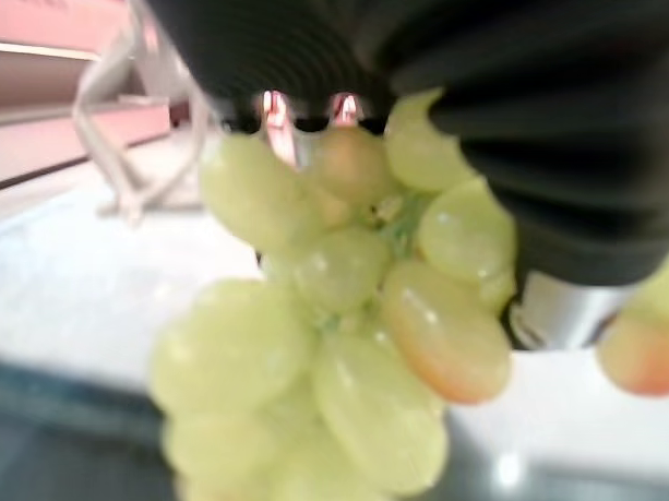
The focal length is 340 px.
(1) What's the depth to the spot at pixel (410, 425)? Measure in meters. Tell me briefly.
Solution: In camera coordinates, the spot at pixel (410, 425) has a depth of 0.078 m.
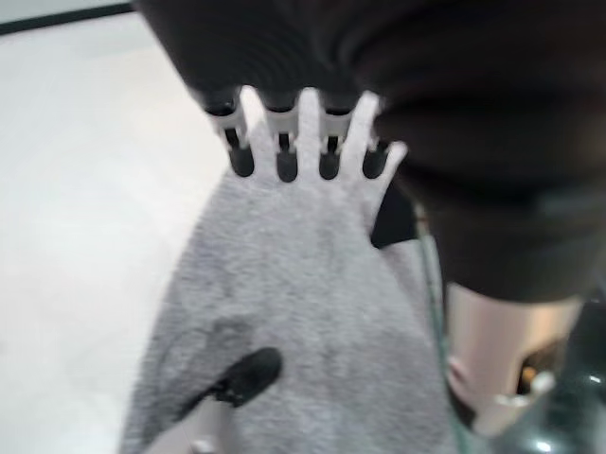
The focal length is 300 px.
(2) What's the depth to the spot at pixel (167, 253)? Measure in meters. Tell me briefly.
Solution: In camera coordinates, the spot at pixel (167, 253) has a depth of 0.610 m.
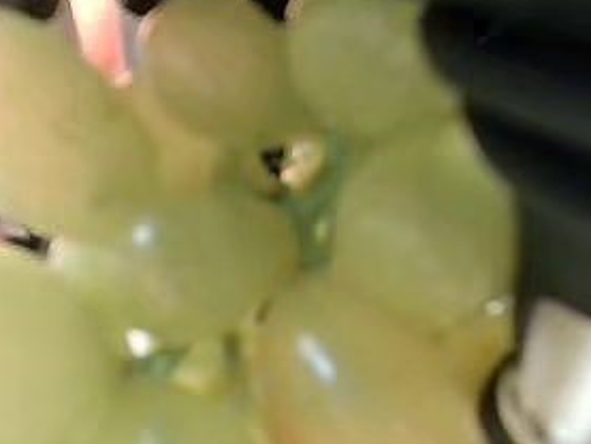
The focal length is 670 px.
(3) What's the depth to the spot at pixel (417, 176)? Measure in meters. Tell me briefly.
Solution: In camera coordinates, the spot at pixel (417, 176) has a depth of 0.068 m.
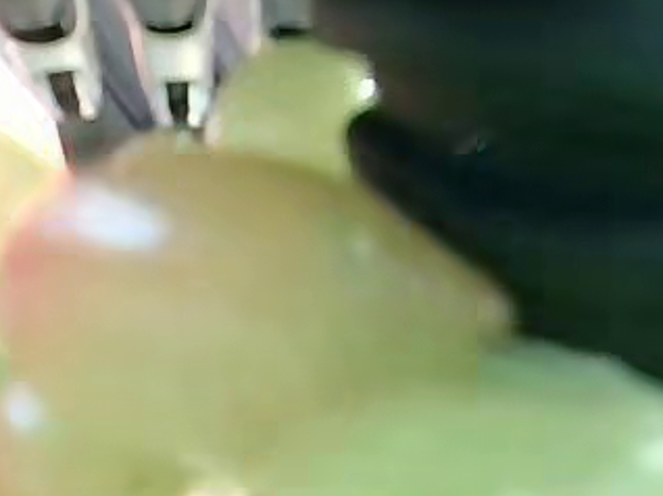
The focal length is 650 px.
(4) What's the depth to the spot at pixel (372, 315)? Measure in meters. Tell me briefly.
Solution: In camera coordinates, the spot at pixel (372, 315) has a depth of 0.050 m.
